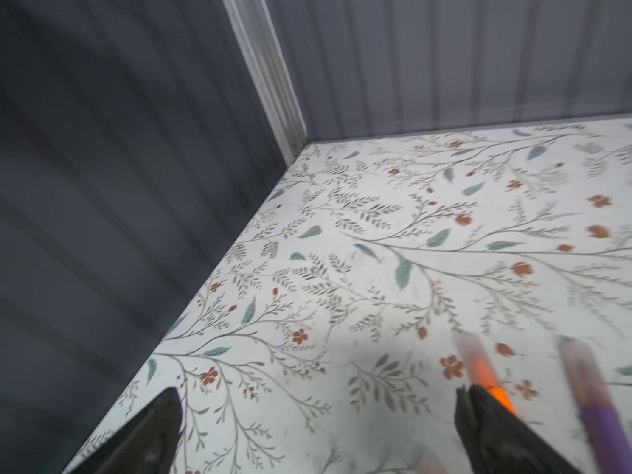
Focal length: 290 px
- Need depth of pixel [309, 419] from the camera.
- 21.4 cm
- Need depth of pixel [252, 265] from the camera.
- 35.4 cm
- Need depth of pixel [594, 305] from the camera.
- 20.6 cm
- Need depth of pixel [279, 295] from the camera.
- 30.6 cm
- Need depth of pixel [23, 229] from the camera.
- 25.6 cm
